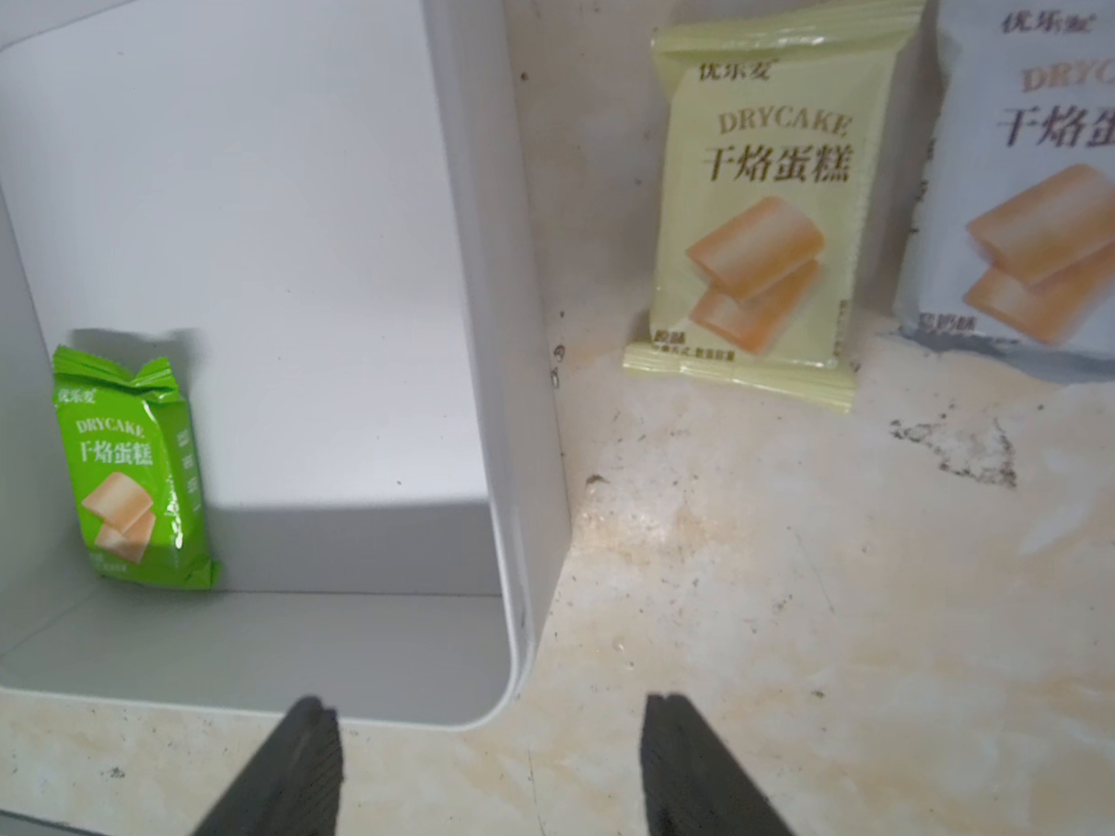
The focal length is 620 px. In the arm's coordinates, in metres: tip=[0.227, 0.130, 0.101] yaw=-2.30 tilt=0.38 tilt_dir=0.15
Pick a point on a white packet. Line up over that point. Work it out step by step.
White packet: pixel (1098, 5)
Going straight down, the gripper lands at: (590, 460)
Offset right in the image ≈ 0.096 m
Offset up in the image ≈ 0.103 m
Image right, in the arm's axes = (cos(yaw), sin(yaw)) = (cos(-2.30), sin(-2.30)) = (-0.666, -0.746)
Image up, in the arm's axes = (-sin(yaw), cos(yaw)) = (0.746, -0.666)
Move = offset right × image right + offset up × image up = 0.096 × (-0.666, -0.746) + 0.103 × (0.746, -0.666) = (0.013, -0.140) m
Goal = tip + move = (0.227, 0.130) + (0.013, -0.140) = (0.240, -0.010) m
Distance to move = √(0.013² + (-0.140)²) = 0.141 m
Lined up already (within 0.02 m)? 0.141 ≥ 0.02, so no
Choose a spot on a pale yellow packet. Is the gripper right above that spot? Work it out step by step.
Pale yellow packet: pixel (779, 85)
Going straight down, the gripper lands at: (590, 460)
Offset right in the image ≈ 0.040 m
Offset up in the image ≈ 0.092 m
Image right, in the arm's axes = (cos(yaw), sin(yaw)) = (cos(-2.30), sin(-2.30)) = (-0.666, -0.746)
Image up, in the arm's axes = (-sin(yaw), cos(yaw)) = (0.746, -0.666)
Move = offset right × image right + offset up × image up = 0.040 × (-0.666, -0.746) + 0.092 × (0.746, -0.666) = (0.042, -0.091) m
Goal = tip + move = (0.227, 0.130) + (0.042, -0.091) = (0.269, 0.039) m
Distance to move = √(0.042² + (-0.091)²) = 0.100 m
Lined up (within 0.02 m)? 0.100 ≥ 0.02, so no
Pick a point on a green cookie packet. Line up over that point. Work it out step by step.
Green cookie packet: pixel (122, 415)
Going straight down, the gripper lands at: (590, 460)
Offset right in the image ≈ -0.146 m
Offset up in the image ≈ 0.005 m
Image right, in the arm's axes = (cos(yaw), sin(yaw)) = (cos(-2.30), sin(-2.30)) = (-0.666, -0.746)
Image up, in the arm's axes = (-sin(yaw), cos(yaw)) = (0.746, -0.666)
Move = offset right × image right + offset up × image up = -0.146 × (-0.666, -0.746) + 0.005 × (0.746, -0.666) = (0.101, 0.106) m
Goal = tip + move = (0.227, 0.130) + (0.101, 0.106) = (0.328, 0.236) m
Distance to move = √(0.101² + 0.106²) = 0.146 m
Lined up already (within 0.02 m)? 0.146 ≥ 0.02, so no
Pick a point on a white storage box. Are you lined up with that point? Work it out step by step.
White storage box: pixel (147, 111)
Going straight down, the gripper lands at: (590, 460)
Offset right in the image ≈ -0.138 m
Offset up in the image ≈ 0.093 m
Image right, in the arm's axes = (cos(yaw), sin(yaw)) = (cos(-2.30), sin(-2.30)) = (-0.666, -0.746)
Image up, in the arm's axes = (-sin(yaw), cos(yaw)) = (0.746, -0.666)
Move = offset right × image right + offset up × image up = -0.138 × (-0.666, -0.746) + 0.093 × (0.746, -0.666) = (0.161, 0.041) m
Goal = tip + move = (0.227, 0.130) + (0.161, 0.041) = (0.388, 0.171) m
Distance to move = √(0.161² + 0.041²) = 0.166 m
Lined up (within 0.02 m)? 0.166 ≥ 0.02, so no
